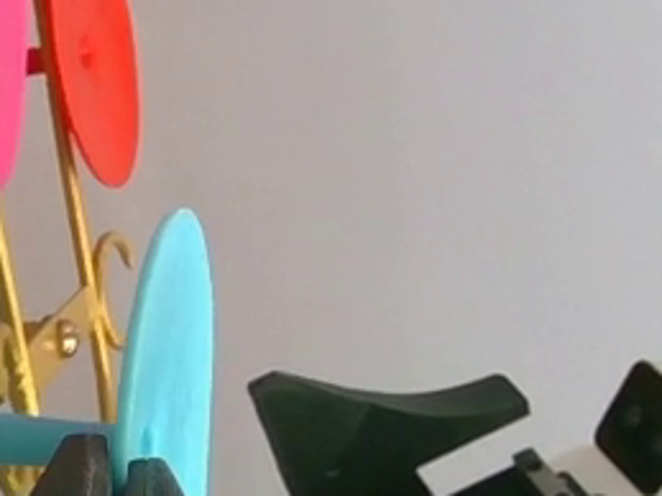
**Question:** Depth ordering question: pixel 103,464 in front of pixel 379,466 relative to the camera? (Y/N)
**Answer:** Y

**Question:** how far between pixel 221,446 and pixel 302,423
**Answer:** 464 mm

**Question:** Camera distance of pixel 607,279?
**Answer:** 825 mm

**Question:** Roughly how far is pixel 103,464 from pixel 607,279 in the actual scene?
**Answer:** 732 mm

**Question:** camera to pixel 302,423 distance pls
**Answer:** 410 mm

